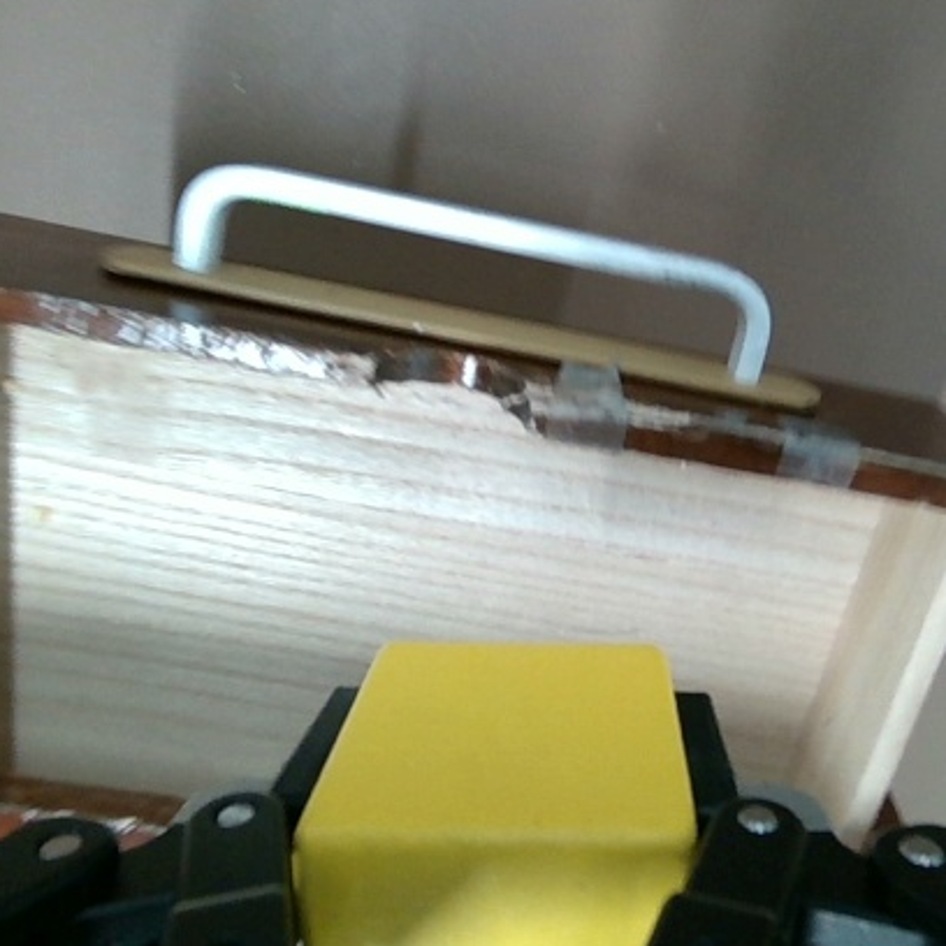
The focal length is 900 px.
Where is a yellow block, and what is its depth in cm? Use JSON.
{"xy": [499, 817], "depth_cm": 11.3}
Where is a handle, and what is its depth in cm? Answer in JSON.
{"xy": [233, 184], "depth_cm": 23.5}
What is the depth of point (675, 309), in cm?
40.7
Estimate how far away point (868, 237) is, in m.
0.396
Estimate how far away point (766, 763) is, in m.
0.359
